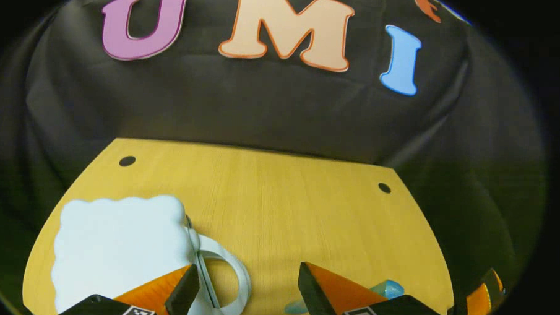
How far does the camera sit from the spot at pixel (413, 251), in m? 0.431 metres
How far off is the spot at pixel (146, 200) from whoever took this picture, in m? 0.221 metres
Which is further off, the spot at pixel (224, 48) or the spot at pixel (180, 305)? the spot at pixel (224, 48)
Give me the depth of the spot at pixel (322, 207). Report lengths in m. 0.507 metres
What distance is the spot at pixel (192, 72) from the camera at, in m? 0.453 metres
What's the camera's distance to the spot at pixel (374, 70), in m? 0.481 metres
